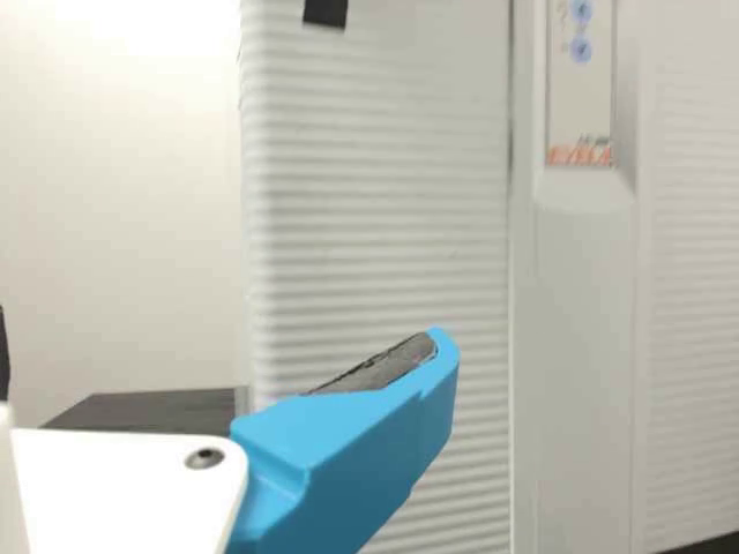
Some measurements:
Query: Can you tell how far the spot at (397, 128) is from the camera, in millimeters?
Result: 237 millimeters
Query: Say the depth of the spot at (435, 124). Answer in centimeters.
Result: 24.0 centimeters
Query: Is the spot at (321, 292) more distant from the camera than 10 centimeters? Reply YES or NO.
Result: YES
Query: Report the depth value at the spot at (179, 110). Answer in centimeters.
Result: 100.8 centimeters
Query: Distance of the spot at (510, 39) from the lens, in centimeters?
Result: 24.7 centimeters
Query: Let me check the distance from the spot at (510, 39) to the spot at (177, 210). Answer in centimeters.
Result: 88.2 centimeters
